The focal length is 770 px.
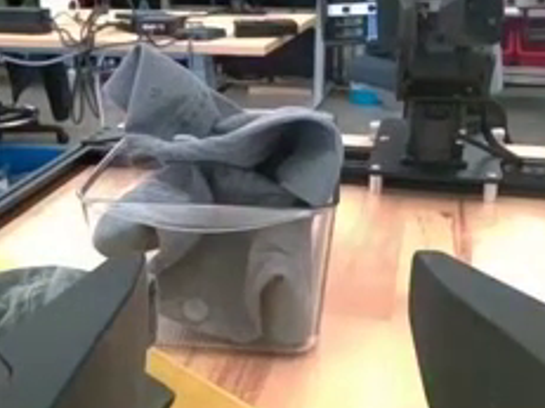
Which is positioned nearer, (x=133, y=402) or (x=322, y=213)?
(x=133, y=402)

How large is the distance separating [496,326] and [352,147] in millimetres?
778

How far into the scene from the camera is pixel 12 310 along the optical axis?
0.308 metres

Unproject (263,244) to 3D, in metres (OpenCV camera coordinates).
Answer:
(-0.007, 0.023, 0.451)

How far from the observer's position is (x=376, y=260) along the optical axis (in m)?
0.616

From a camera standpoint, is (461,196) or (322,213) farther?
(461,196)

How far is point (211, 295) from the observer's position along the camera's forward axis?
477mm

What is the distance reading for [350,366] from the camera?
0.475 m

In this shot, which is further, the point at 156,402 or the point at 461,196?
the point at 461,196

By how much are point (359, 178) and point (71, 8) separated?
1.944 meters

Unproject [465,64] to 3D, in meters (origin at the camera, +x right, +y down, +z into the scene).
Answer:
(0.175, -0.128, 0.707)

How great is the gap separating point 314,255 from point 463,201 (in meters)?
0.331

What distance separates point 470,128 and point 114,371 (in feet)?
2.462

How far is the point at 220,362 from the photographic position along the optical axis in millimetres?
476

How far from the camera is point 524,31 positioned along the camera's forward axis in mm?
599

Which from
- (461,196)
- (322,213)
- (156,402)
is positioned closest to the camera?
(156,402)

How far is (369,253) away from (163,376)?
0.307 m

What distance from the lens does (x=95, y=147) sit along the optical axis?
84.1 cm

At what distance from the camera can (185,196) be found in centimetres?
47.5

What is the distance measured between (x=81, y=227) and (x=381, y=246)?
0.259 metres

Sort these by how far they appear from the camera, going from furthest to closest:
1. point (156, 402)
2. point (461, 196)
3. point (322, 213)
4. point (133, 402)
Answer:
point (461, 196) → point (322, 213) → point (156, 402) → point (133, 402)

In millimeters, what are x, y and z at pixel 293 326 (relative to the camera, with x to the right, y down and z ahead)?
(12, 75, 476)

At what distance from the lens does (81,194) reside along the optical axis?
0.711 m
